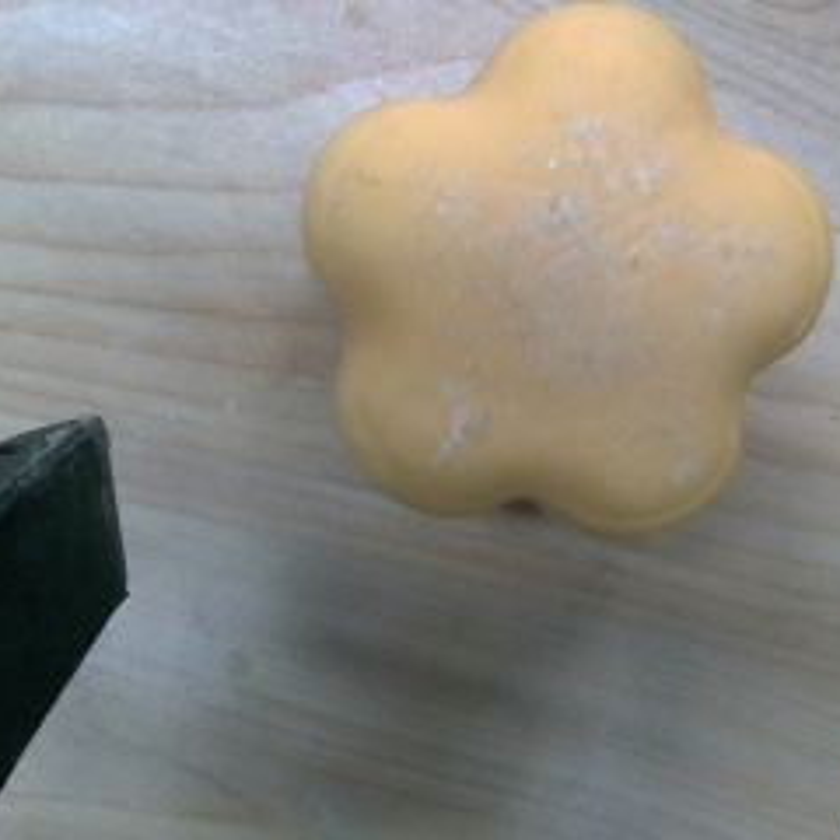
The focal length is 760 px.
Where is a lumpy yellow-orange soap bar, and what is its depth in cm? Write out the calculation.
Pixel: (572, 250)
Edges: (339, 417), (790, 168)
Size in pixels = sqrt((790 - 339)^2 + (417 - 168)^2) = 515 px
Physical size ≈ 5.9 cm
Distance = focal length * physical size / size in pixels = 760 * 5.9 / 515 = 8.7 cm
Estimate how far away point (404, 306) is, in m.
0.083
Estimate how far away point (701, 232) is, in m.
0.082
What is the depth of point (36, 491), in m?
0.073
